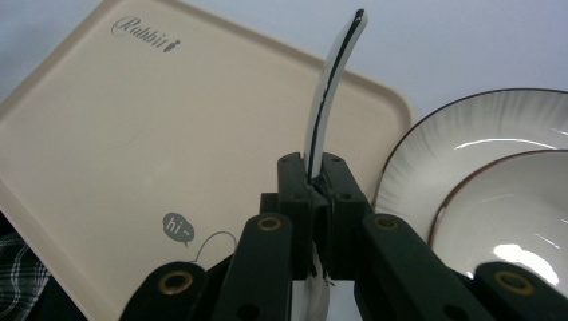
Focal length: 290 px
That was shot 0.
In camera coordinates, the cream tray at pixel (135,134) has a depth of 270 mm.
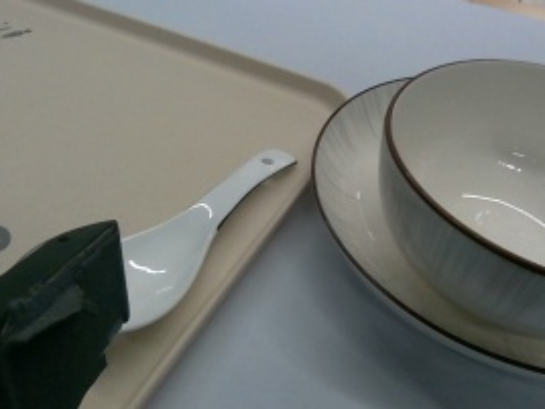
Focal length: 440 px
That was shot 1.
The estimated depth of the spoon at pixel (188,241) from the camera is 185 mm.
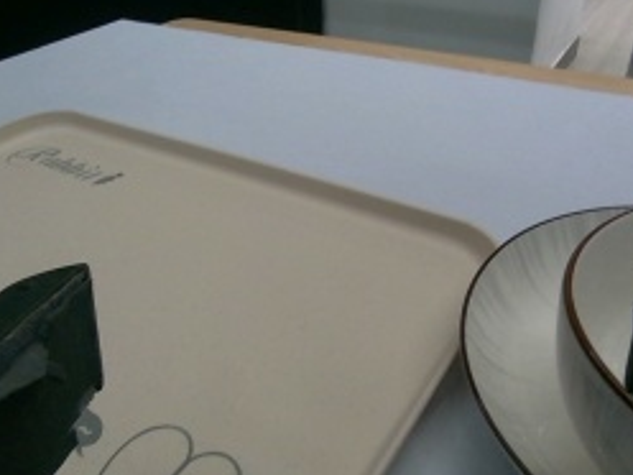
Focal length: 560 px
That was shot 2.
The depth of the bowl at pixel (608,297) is 169 mm.
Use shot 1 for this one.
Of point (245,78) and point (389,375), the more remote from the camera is point (245,78).
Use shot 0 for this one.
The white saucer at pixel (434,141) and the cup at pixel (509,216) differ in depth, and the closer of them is the cup.
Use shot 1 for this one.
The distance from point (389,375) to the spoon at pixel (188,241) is 95 mm.
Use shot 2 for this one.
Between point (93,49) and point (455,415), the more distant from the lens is point (93,49).
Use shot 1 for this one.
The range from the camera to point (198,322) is 163 mm.
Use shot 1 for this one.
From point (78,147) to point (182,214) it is 86 mm.
